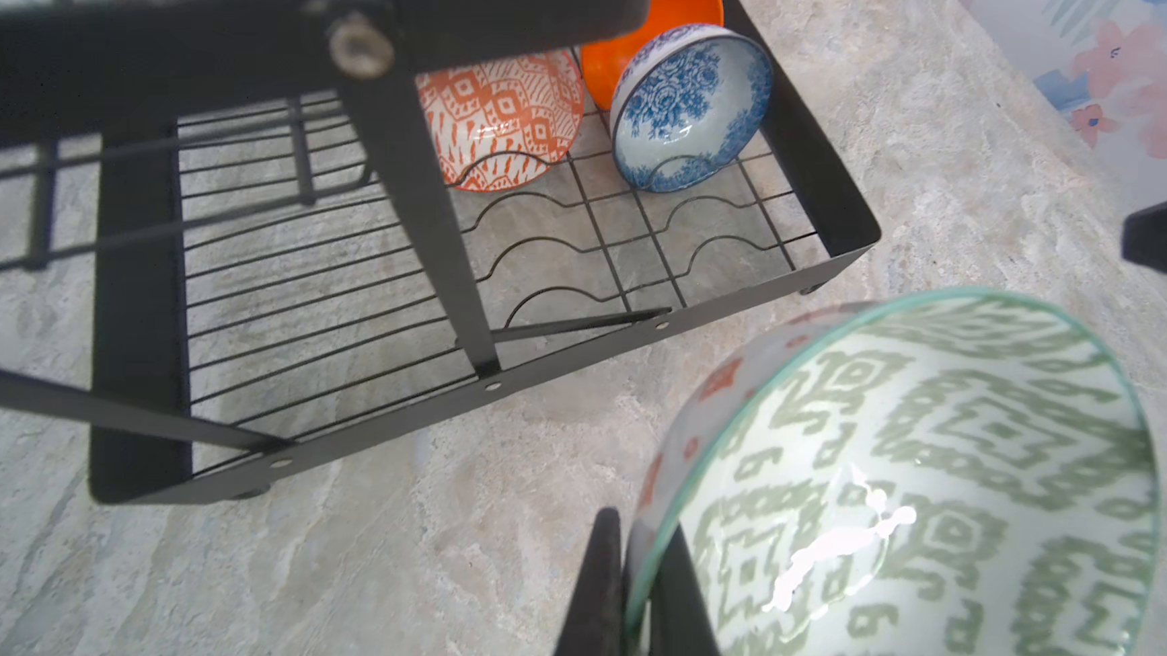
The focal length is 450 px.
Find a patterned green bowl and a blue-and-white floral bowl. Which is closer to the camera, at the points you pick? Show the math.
Patterned green bowl: pixel (914, 508), depth ≈ 12.5 cm
Blue-and-white floral bowl: pixel (690, 102), depth ≈ 34.0 cm
Comparison: 12.5 < 34.0
Closer: patterned green bowl
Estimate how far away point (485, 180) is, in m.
0.321
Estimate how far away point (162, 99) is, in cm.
6.1
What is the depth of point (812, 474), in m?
0.126
